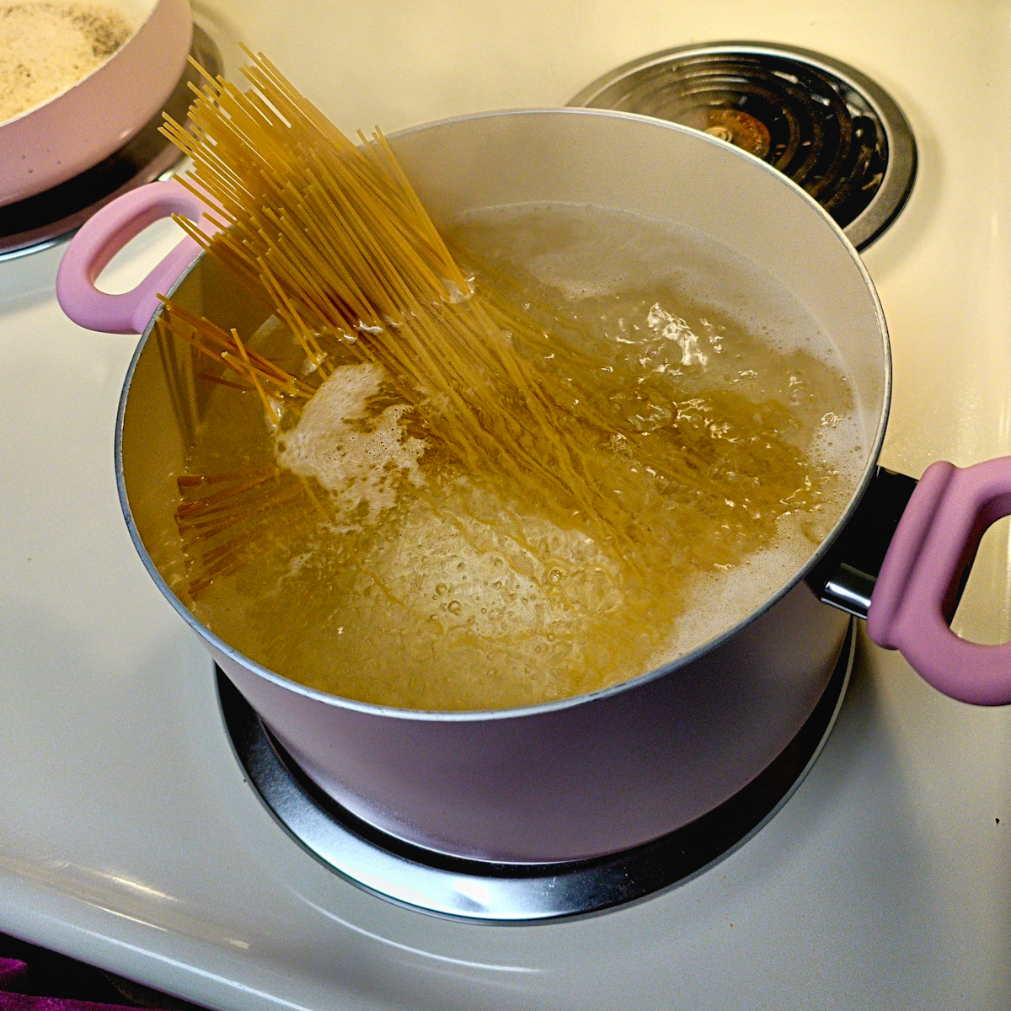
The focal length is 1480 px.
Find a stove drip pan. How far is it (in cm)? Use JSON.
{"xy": [516, 879], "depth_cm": 50.9}
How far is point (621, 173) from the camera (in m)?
0.598
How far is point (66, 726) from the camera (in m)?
0.560
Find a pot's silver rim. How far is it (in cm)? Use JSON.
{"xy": [588, 696], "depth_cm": 40.2}
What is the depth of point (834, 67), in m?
0.683
